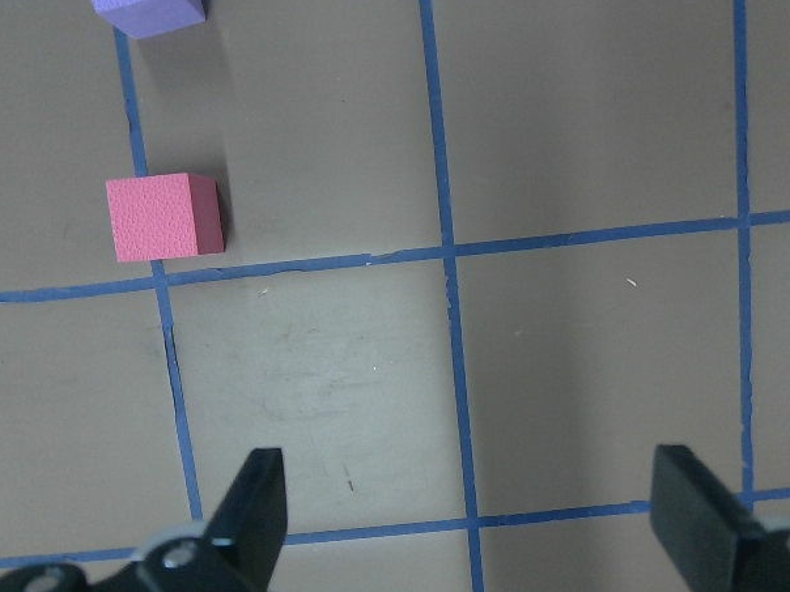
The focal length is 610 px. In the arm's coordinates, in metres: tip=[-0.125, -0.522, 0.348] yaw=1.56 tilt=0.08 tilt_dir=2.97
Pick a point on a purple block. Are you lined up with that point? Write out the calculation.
Purple block: at (141, 17)
Spot straight below the gripper: (442, 301)
Offset right in the image ≈ -0.216 m
Offset up in the image ≈ 0.214 m
Image right, in the arm's axes = (cos(yaw), sin(yaw)) = (cos(1.56), sin(1.56)) = (0.011, 1.000)
Image up, in the arm's axes = (-sin(yaw), cos(yaw)) = (-1.000, 0.011)
Move = offset right * image right + offset up * image up = -0.216 * (0.011, 1.000) + 0.214 * (-1.000, 0.011) = (-0.216, -0.214) m
Goal = tip + move = (-0.125, -0.522) + (-0.216, -0.214) = (-0.341, -0.736) m
Length of the move = sqrt((-0.216)^2 + (-0.214)^2) = 0.304 m
Lined up (within 0.02 m)? 0.304 >= 0.02, so no
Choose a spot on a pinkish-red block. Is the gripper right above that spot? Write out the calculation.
Pinkish-red block: at (165, 216)
Spot straight below the gripper: (442, 301)
Offset right in the image ≈ -0.199 m
Offset up in the image ≈ 0.071 m
Image right, in the arm's axes = (cos(yaw), sin(yaw)) = (cos(1.56), sin(1.56)) = (0.011, 1.000)
Image up, in the arm's axes = (-sin(yaw), cos(yaw)) = (-1.000, 0.011)
Move = offset right * image right + offset up * image up = -0.199 * (0.011, 1.000) + 0.071 * (-1.000, 0.011) = (-0.073, -0.198) m
Goal = tip + move = (-0.125, -0.522) + (-0.073, -0.198) = (-0.198, -0.720) m
Length of the move = sqrt((-0.073)^2 + (-0.198)^2) = 0.211 m
Lined up (within 0.02 m)? 0.211 >= 0.02, so no
